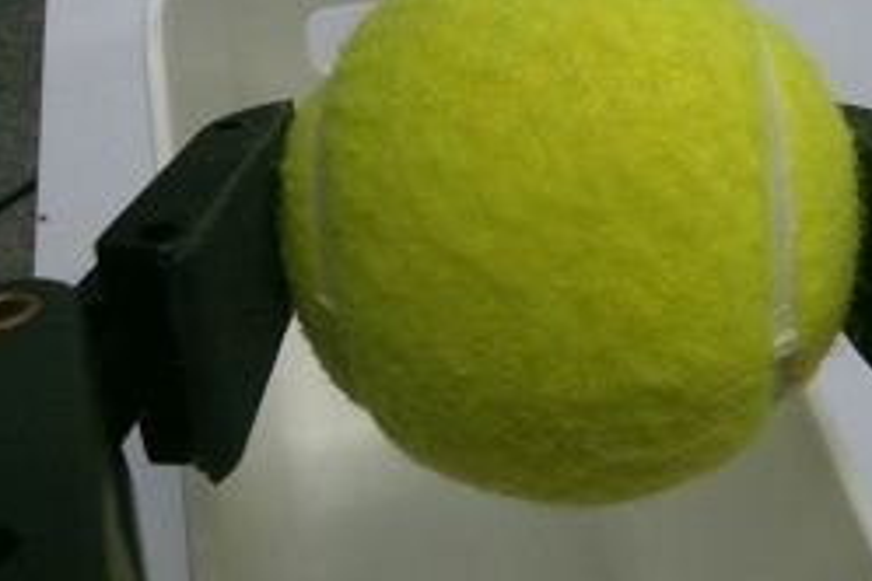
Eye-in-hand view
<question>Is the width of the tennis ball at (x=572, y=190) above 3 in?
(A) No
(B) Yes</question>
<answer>A</answer>
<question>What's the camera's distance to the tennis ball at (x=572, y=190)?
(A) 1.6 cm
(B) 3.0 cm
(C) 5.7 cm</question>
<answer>C</answer>
